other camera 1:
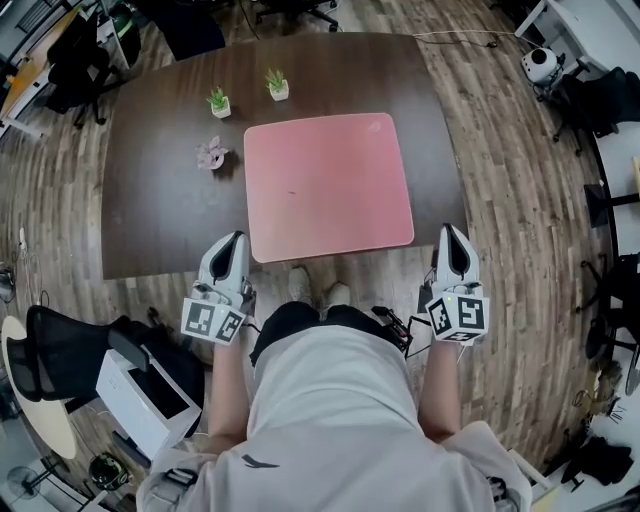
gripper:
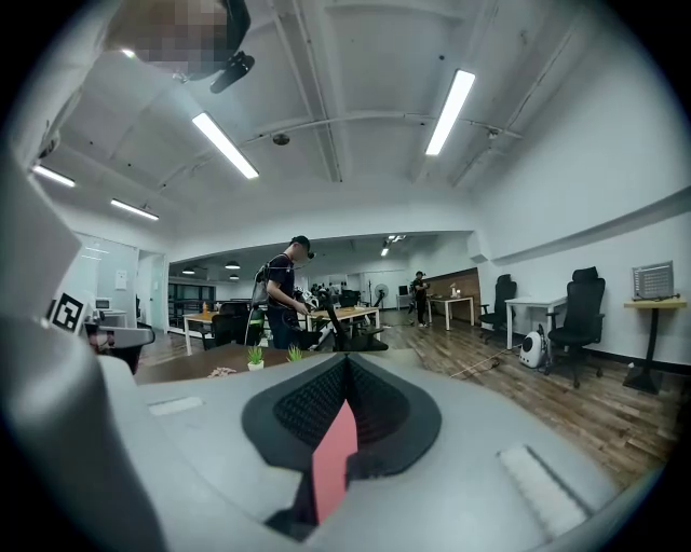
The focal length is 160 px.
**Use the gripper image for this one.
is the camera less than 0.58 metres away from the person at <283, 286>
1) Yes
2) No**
2

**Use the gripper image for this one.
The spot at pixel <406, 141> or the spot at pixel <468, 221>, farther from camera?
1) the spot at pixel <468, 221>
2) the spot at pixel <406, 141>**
1

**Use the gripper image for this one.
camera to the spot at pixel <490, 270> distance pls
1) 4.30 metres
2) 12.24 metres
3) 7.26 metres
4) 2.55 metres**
4

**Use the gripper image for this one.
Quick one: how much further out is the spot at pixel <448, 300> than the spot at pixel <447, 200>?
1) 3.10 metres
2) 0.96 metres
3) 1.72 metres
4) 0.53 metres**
4

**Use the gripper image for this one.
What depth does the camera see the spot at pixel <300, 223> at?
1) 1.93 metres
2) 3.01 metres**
2

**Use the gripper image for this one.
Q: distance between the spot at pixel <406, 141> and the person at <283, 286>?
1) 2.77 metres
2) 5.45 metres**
1

